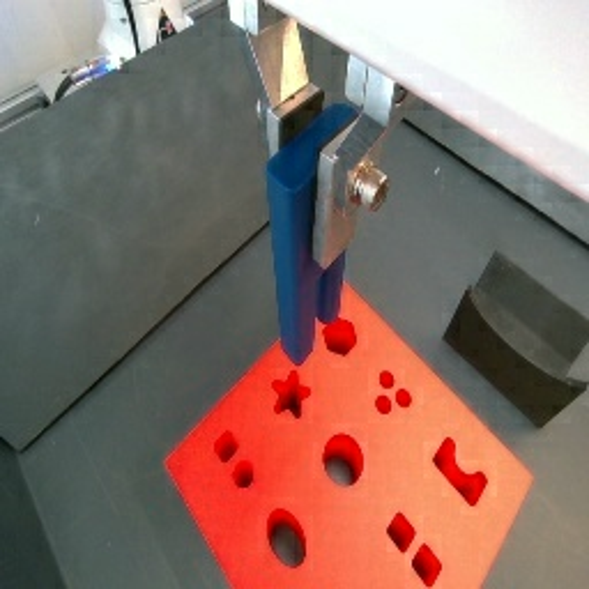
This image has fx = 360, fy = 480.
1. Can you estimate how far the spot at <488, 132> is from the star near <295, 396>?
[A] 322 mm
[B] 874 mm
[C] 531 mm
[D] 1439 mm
A
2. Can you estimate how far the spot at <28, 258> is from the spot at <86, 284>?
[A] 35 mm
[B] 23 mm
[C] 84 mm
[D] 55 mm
D
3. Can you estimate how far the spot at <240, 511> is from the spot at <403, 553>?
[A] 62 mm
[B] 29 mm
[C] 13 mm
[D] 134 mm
D
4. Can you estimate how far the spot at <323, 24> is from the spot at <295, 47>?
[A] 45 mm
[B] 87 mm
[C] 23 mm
A
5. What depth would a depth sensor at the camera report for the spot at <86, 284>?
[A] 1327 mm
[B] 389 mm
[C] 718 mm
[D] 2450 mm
B
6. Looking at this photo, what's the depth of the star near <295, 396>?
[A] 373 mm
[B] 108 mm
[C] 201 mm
A
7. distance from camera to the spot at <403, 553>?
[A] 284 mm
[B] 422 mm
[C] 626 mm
A
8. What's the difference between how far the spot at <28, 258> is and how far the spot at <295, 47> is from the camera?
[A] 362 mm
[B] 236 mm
B
